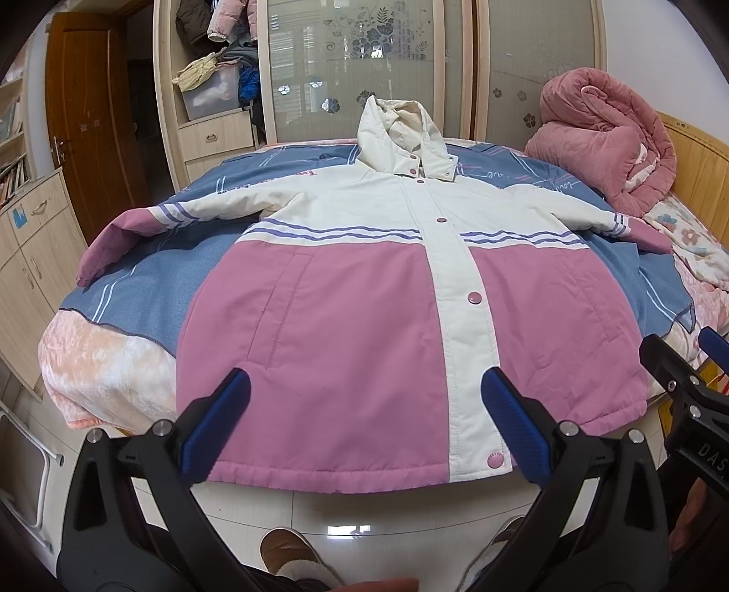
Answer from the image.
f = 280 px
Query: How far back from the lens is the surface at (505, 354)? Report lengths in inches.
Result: It's about 9.4 inches away.
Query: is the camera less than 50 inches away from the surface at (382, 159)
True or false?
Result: true
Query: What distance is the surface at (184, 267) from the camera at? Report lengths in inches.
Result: Estimated at 12.2 inches.
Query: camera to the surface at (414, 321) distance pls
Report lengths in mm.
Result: I'd estimate 261 millimetres.
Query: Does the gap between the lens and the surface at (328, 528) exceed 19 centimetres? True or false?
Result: true
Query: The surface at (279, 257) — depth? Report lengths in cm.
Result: I'd estimate 30.3 centimetres.
